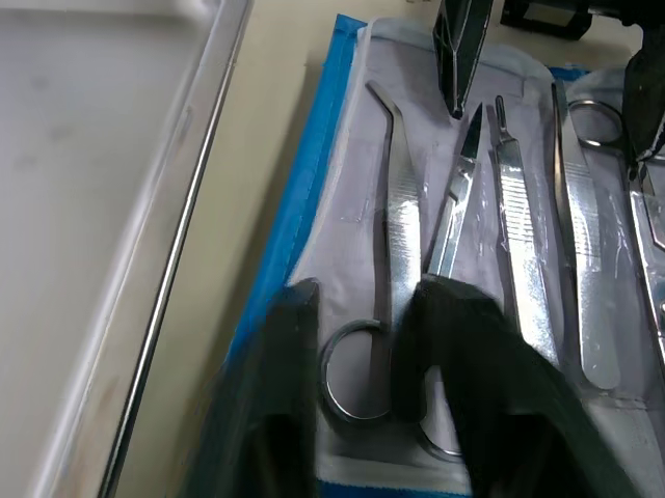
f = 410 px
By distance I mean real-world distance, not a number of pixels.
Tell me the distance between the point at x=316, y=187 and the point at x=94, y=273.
approx. 8 cm
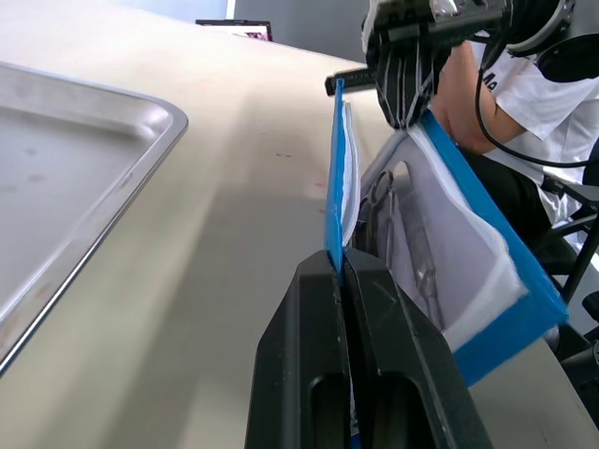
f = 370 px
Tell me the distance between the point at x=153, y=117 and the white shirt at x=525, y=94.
approx. 76 cm
